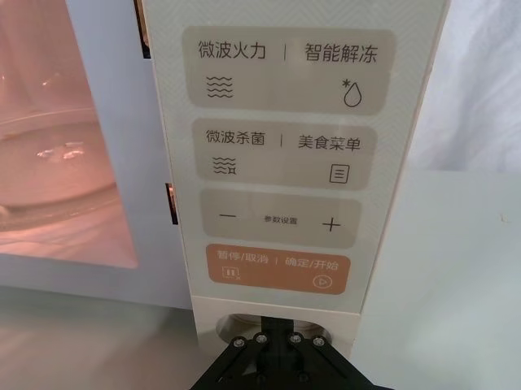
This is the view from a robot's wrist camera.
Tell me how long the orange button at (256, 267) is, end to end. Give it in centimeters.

5.9 centimeters

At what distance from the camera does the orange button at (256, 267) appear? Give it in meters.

0.134 meters

